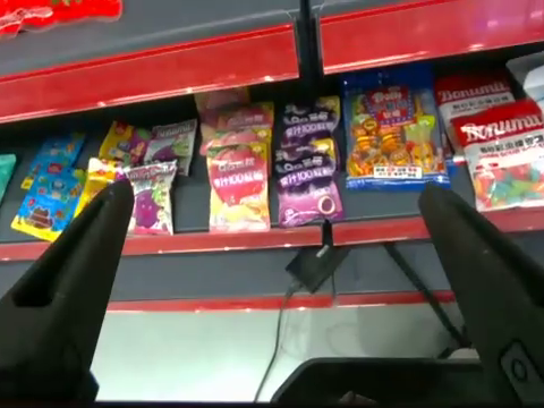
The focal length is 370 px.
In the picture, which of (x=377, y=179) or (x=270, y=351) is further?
(x=270, y=351)

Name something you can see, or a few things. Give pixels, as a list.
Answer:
- black cable (278, 329)

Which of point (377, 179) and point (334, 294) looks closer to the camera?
point (377, 179)

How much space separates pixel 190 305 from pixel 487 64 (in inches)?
34.96

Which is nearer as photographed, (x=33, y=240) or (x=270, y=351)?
(x=33, y=240)

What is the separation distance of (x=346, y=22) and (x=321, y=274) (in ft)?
2.50

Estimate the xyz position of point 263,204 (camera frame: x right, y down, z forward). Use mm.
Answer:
(-16, 3, 649)

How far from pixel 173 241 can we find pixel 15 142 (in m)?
0.51

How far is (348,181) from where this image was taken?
0.62 m

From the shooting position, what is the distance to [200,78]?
0.985 feet

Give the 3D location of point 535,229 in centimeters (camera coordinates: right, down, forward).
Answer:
(42.4, 4.2, 61.4)

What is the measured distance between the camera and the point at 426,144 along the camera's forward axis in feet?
2.04

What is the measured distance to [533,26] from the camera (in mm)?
258

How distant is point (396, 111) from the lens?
0.65 meters

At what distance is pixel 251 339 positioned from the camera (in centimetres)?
103.2

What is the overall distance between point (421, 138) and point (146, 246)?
53.3cm

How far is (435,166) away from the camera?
0.61 m

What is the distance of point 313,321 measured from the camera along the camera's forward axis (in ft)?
3.34
